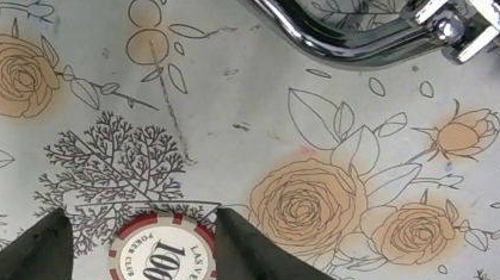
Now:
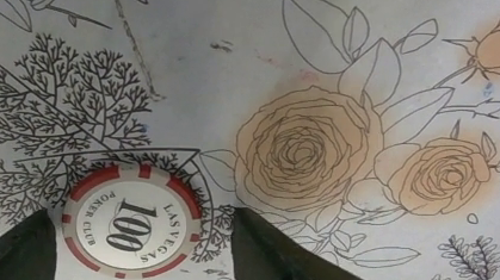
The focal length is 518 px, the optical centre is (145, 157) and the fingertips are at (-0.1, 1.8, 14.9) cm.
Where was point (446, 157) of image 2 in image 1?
[418, 218]
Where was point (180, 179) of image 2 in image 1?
[205, 226]
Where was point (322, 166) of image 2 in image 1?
[318, 220]
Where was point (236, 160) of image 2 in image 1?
[250, 213]
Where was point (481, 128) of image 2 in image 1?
[445, 196]
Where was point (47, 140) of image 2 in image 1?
[102, 190]
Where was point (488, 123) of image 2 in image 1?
[450, 192]
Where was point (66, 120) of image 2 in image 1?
[118, 176]
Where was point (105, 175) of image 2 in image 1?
[146, 220]
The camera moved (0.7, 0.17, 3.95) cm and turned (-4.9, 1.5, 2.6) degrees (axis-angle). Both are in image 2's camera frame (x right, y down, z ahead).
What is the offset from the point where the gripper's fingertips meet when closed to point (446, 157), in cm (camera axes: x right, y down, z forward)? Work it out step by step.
Match in image 1: (418, 218)
Lens distortion: small
Without the rotation = (418, 218) rotated by (4.9, -1.5, -2.6) degrees = (401, 161)
Disparity in x = 401 - 446 = -45 px
Pixels from centre = 401 - 145 = 256 px
Depth = (focal length · move right - pixels from centre · move ahead) / disparity = (518 · 0.7 - 256 · 3.95) / (-45) = (362.6 - 1011.2) / (-45) = -648.6 / (-45) = 14.4 cm
Right of the camera = (x - centre x) · depth / focal length = (446 - 145) · 14.4 / 518 = 8.4 cm
Down from the camera = (y - centre y) · depth / focal length = (157 - 157) · 14.4 / 518 = 0.0 cm
From the fingertips = (right, down, depth) - fingertips = (8.4, 0.0, 14.4) - (-0.1, 1.8, 14.9) = (8.5, -1.8, -0.5) cm
Between the fingers? no
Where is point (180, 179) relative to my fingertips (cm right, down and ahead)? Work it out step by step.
Match in image 1: (205, 226)
Lens distortion: small, but the parallax is too slight for a reliable depth
Estimated depth ≈ 14.5 cm
Right of the camera = (x - centre x) · depth / focal length = (180 - 145) · 14.5 / 518 = 1.0 cm
Down from the camera = (y - centre y) · depth / focal length = (179 - 157) · 14.5 / 518 = 0.6 cm
From the fingertips = (right, down, depth) - fingertips = (1.0, 0.6, 14.5) - (-0.1, 1.8, 14.9) = (1.1, -1.2, -0.4) cm
Between the fingers? maybe
